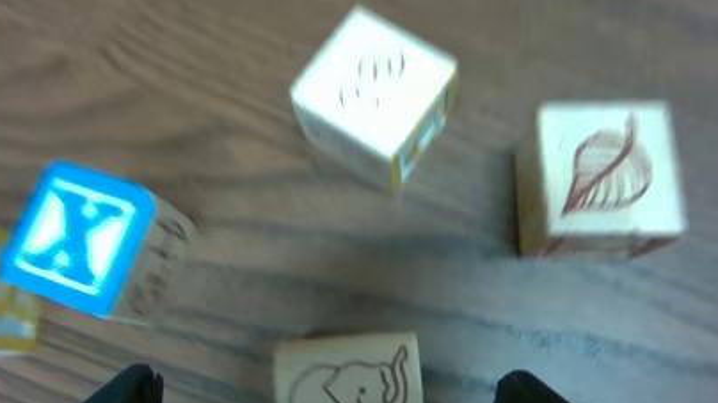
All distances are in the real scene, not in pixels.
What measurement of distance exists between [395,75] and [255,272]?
6.5 centimetres

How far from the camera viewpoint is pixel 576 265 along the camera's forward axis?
15.2 cm

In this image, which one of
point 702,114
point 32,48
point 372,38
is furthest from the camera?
point 32,48

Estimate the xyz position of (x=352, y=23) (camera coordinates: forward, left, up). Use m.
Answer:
(0.143, 0.002, 0.044)

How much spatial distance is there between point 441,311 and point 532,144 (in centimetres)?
4.8

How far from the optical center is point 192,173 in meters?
0.167

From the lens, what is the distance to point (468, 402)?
0.144 metres

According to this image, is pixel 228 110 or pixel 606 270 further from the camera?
pixel 228 110

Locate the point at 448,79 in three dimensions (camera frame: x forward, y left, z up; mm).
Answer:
(137, -21, 29)

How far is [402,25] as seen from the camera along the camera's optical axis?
17.6 cm

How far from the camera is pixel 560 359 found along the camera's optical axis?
14.6 centimetres

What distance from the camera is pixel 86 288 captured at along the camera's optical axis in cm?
12.8

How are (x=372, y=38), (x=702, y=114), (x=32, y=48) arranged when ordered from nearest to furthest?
(x=372, y=38) < (x=702, y=114) < (x=32, y=48)

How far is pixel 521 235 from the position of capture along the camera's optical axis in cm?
15.2

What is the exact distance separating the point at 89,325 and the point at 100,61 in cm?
8.3

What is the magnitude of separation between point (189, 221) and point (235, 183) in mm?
17

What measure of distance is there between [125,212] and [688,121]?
15.0cm

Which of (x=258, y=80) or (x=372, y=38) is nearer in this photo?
(x=372, y=38)

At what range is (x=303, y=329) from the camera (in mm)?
152

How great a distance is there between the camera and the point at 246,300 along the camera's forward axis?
6.10 inches

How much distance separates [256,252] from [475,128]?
7.1cm

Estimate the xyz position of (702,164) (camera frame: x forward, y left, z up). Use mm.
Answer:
(157, -93, 10)

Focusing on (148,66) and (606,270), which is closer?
(606,270)
